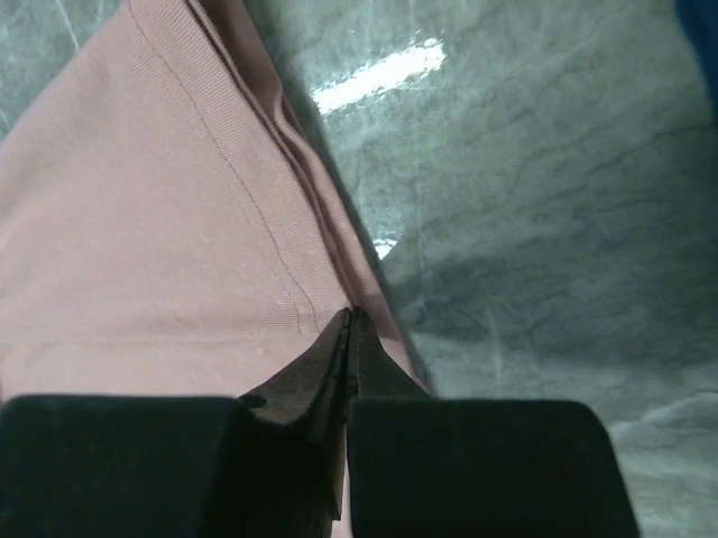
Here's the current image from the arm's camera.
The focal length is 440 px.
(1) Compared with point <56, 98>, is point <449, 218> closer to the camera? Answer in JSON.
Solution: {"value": true}
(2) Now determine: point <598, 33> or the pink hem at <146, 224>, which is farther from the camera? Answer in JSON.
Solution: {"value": "pink hem at <146, 224>"}
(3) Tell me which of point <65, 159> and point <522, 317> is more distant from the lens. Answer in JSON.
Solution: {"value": "point <65, 159>"}
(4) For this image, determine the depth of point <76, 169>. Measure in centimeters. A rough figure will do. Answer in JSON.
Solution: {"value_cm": 18}
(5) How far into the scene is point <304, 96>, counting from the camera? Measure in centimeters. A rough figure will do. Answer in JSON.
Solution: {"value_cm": 13}
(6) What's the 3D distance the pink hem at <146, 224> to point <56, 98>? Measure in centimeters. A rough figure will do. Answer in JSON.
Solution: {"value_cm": 5}
